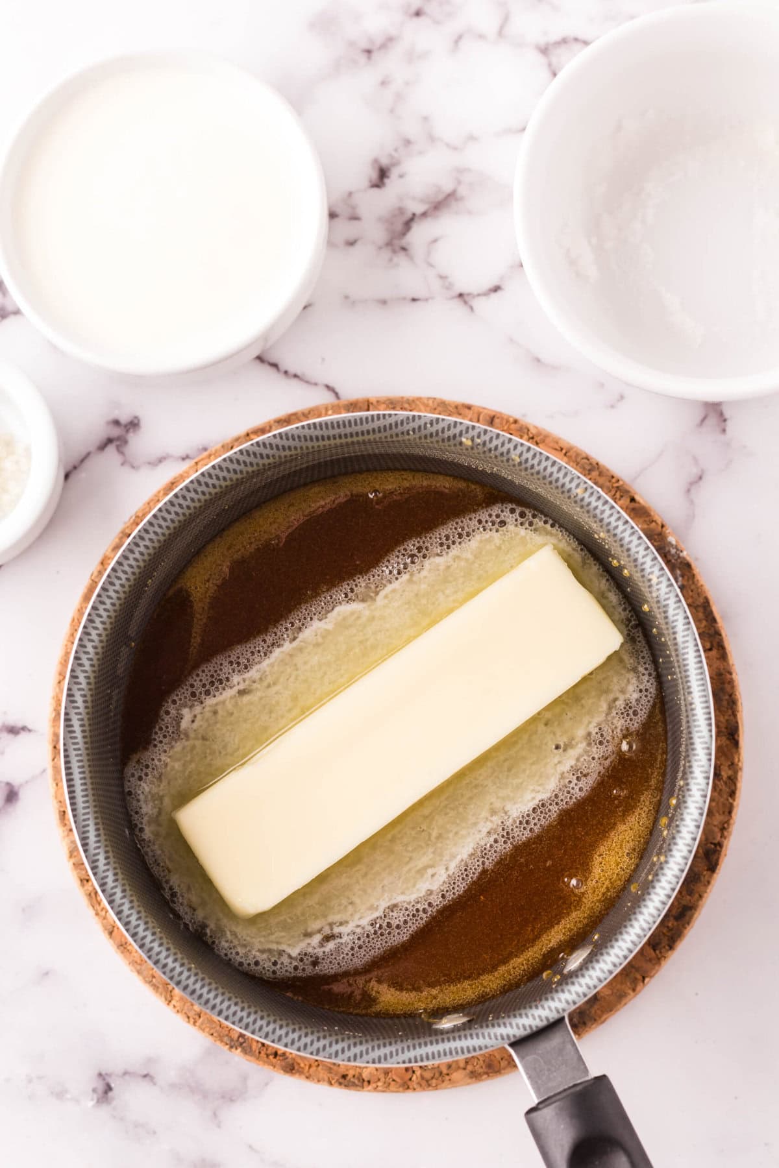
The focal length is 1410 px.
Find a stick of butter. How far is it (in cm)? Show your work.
Position in the image: (395, 735)
Endpoints: (209, 871), (587, 595)
Size in the image = sqrt((587 - 209)^2 + (871 - 595)^2) = 468 px
Actual size: about 12.2 cm
Depth = focal length * actual size / size in the image = 1410 * 12.2 / 468 = 36.8 cm
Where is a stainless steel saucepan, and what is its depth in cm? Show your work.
Position in the image: (254, 1002)
Endpoints: (236, 453), (593, 1166)
Size in the image = sqrt((593 - 236)^2 + (1166 - 453)^2) = 797 px
Actual size: about 19.9 cm
Depth = focal length * actual size / size in the image = 1410 * 19.9 / 797 = 35.2 cm
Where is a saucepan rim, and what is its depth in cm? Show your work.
Position in the image: (447, 1026)
Endpoints: (433, 414), (433, 1058)
Size in the image = 1058 - 414 = 644 px
Actual size: about 15.8 cm
Depth = focal length * actual size / size in the image = 1410 * 15.8 / 644 = 34.6 cm
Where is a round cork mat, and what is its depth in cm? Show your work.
Position in the image: (680, 902)
Endpoints: (213, 1037), (675, 542)
Size in the image = sqrt((675 - 213)^2 + (1037 - 542)^2) = 677 px
Actual size: about 17.5 cm
Depth = focal length * actual size / size in the image = 1410 * 17.5 / 677 = 36.4 cm
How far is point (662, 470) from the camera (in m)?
0.394
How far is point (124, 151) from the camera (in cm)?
38.4
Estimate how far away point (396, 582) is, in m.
0.385
